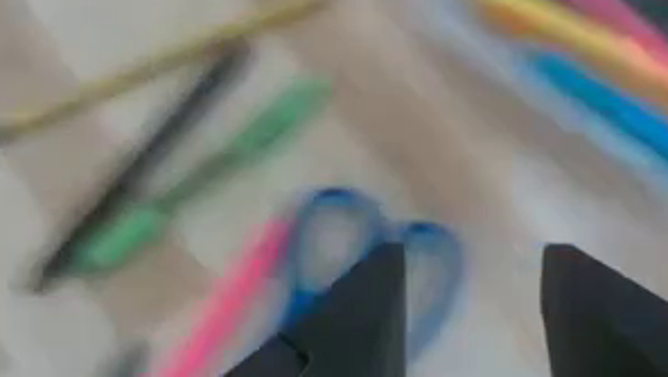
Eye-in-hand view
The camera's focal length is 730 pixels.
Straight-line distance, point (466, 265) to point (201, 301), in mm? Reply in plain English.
Estimated: 113 millimetres.
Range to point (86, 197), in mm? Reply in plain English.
Approximately 342 millimetres.
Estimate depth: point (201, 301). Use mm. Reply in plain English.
Roughly 321 millimetres.
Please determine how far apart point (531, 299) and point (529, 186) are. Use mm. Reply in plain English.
Close to 47 millimetres.
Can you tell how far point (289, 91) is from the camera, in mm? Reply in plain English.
About 336 millimetres.
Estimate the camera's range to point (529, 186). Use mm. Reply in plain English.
About 308 millimetres from the camera.
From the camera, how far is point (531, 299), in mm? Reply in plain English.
Somewhere near 297 millimetres.
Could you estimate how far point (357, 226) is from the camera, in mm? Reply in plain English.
The depth is 317 millimetres.
